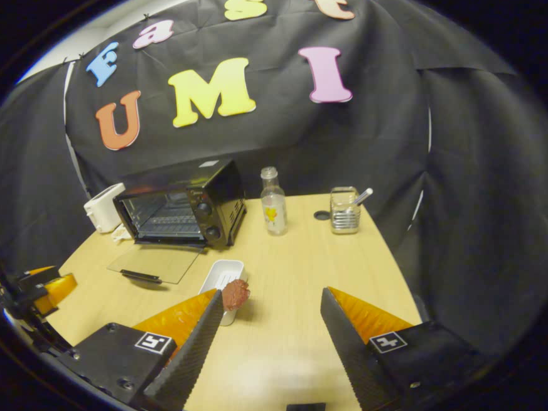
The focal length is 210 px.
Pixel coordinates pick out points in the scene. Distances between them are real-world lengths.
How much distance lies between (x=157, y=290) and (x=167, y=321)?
0.394 meters

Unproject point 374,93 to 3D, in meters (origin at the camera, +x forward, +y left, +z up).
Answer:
(0.609, -0.398, 0.508)

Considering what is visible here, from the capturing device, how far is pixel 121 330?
0.056m

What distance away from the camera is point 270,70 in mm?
611

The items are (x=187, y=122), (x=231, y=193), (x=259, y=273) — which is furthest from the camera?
(x=187, y=122)

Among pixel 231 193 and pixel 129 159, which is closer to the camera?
pixel 231 193

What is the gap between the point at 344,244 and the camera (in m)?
0.472

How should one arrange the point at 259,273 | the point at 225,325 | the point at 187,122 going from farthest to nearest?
1. the point at 187,122
2. the point at 259,273
3. the point at 225,325

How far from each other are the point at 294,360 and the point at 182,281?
316 millimetres

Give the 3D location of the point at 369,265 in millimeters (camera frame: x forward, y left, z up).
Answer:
(391, -212, -147)

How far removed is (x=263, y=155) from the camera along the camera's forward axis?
775 millimetres

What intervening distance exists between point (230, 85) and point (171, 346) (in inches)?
33.72

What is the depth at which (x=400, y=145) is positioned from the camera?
2.265 ft

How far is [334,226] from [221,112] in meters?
0.635

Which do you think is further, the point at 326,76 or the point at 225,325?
the point at 326,76

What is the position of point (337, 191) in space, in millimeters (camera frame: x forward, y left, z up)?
(547, -179, 47)

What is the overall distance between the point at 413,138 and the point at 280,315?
34.66 inches

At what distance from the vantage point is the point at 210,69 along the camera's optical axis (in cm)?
61.0

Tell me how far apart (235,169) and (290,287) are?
44.2cm

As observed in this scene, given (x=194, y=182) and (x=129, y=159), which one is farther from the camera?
(x=129, y=159)

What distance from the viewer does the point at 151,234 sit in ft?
1.815

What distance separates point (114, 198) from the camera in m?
0.457

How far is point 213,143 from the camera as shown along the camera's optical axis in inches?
29.94
